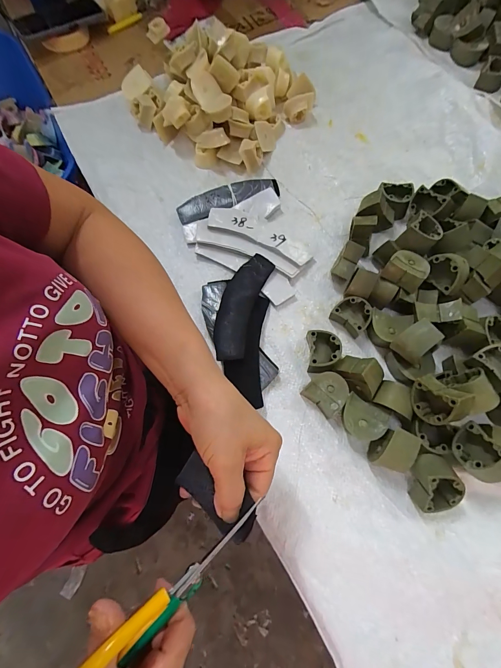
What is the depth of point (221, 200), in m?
0.473
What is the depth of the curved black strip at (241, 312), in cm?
40.0
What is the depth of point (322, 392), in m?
0.347
